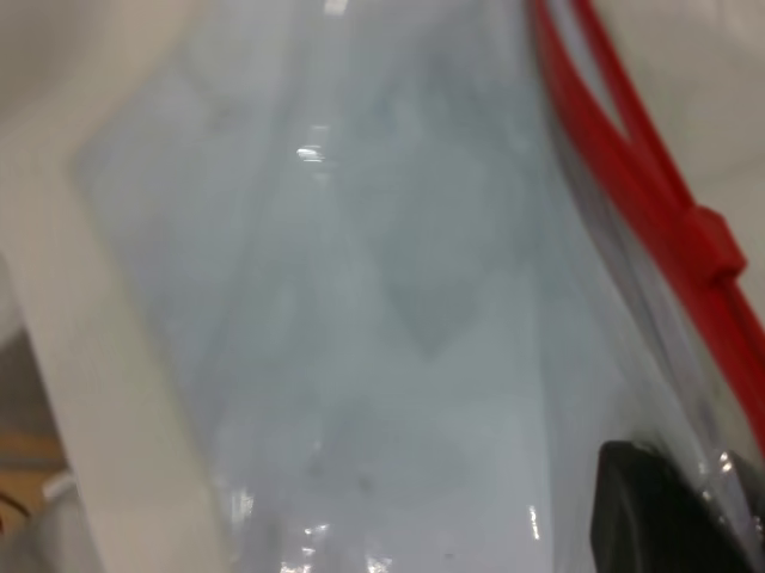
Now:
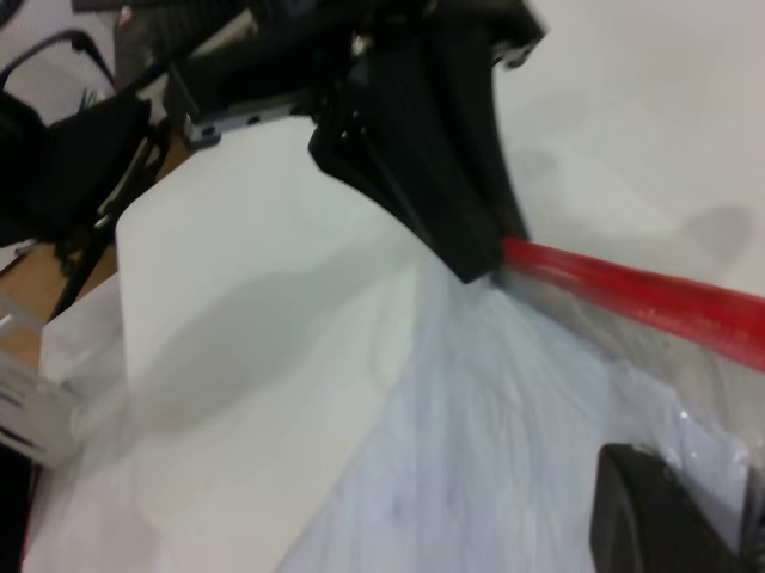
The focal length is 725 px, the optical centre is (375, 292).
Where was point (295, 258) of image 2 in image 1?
out of view
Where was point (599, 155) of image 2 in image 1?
out of view
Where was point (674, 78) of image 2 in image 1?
out of view
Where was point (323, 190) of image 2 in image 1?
out of view
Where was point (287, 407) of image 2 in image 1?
[146, 92]
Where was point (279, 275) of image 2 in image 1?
out of view
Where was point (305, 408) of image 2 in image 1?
[170, 92]
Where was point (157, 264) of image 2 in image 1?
out of view
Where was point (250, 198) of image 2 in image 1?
out of view
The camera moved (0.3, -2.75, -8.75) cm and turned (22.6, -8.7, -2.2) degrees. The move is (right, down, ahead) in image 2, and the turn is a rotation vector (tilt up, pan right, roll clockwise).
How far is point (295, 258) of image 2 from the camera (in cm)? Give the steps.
Match in image 1: out of view, so can't triangulate
Depth ≈ 55.1 cm
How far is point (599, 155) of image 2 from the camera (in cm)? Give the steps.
Match in image 1: out of view, so can't triangulate
Depth ≈ 45.1 cm
